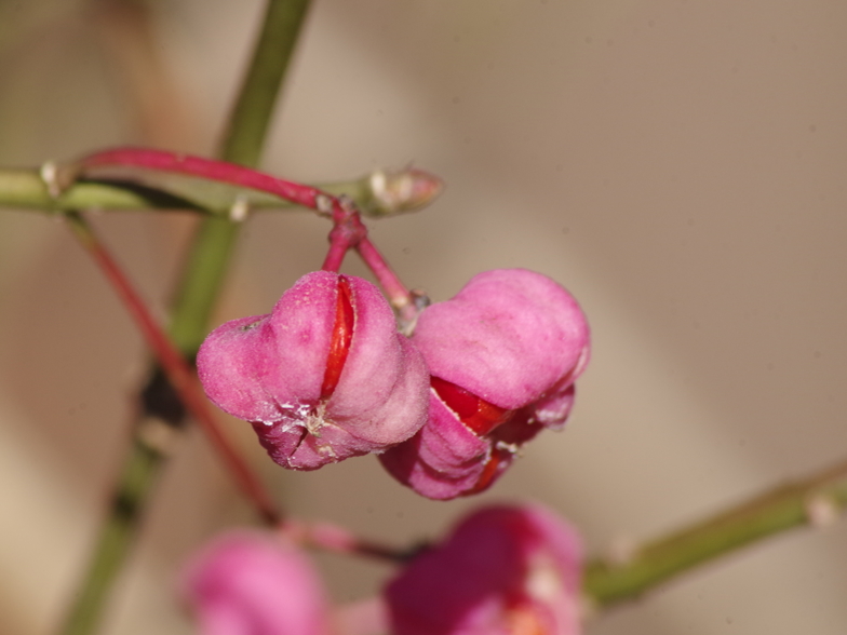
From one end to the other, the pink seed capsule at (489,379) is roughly 1.3 centimetres.
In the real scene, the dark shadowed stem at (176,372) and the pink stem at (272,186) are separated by 2.3 centimetres, point to point.
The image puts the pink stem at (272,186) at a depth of 8.2 centimetres.
